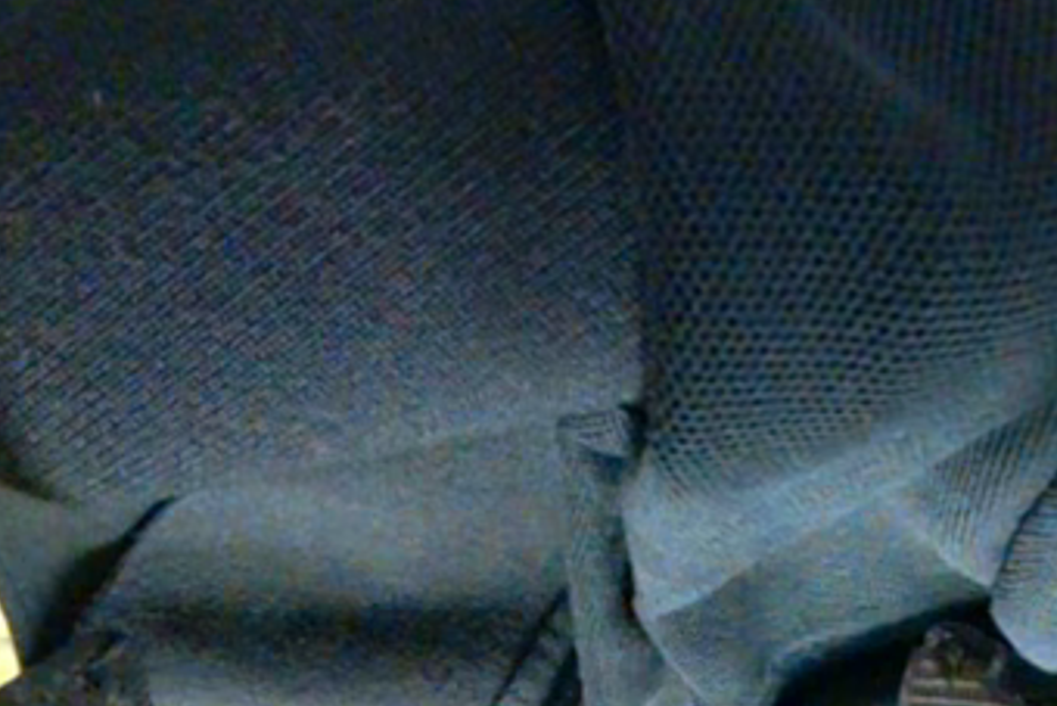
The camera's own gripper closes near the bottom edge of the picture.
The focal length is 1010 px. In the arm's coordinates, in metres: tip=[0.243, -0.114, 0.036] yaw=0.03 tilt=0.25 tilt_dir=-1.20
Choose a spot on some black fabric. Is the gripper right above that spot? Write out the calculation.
Black fabric: pixel (697, 278)
Spot straight below the gripper: (493, 343)
Error right in the picture ≈ 0.011 m
Error up in the picture ≈ 0.048 m
Picture right, in the arm's axes = (cos(yaw), sin(yaw)) = (cos(0.03), sin(0.03)) = (1.000, 0.030)
Picture up, in the arm's axes = (-sin(yaw), cos(yaw)) = (-0.030, 1.000)
Move = error right · picture right + error up · picture up = 0.011 · (1.000, 0.030) + 0.048 · (-0.030, 1.000) = (0.010, 0.048) m
New position = tip + move = (0.243, -0.114) + (0.010, 0.048) = (0.253, -0.066) m
Distance to move = √(0.010² + 0.048²) = 0.049 m
Lined up (within 0.02 m)? 0.049 ≥ 0.02, so no
